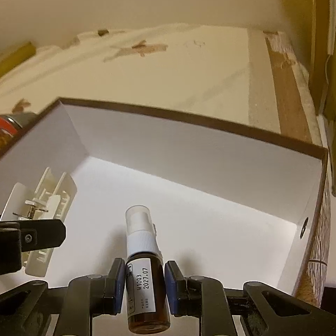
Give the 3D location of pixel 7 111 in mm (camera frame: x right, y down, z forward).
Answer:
(-460, -182, 651)

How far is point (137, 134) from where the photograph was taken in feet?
1.02

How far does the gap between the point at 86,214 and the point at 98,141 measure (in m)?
0.11

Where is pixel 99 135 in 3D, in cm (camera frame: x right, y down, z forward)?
(-9.5, -4.7, 35.9)

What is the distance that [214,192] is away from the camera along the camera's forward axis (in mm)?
318

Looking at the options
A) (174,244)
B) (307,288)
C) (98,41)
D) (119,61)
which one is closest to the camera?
(307,288)

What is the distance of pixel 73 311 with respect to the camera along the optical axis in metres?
0.06

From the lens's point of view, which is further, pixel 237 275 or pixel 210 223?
pixel 210 223

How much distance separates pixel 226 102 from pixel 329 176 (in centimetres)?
22.6

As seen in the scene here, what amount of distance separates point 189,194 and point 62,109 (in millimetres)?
215

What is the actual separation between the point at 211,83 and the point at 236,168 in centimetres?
31.4

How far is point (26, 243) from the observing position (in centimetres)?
11.2

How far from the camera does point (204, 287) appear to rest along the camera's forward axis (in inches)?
3.30

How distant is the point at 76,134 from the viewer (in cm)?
38.4

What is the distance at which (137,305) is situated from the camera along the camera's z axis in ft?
0.35

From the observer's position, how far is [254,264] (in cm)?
25.3

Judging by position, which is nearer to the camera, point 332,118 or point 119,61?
point 332,118
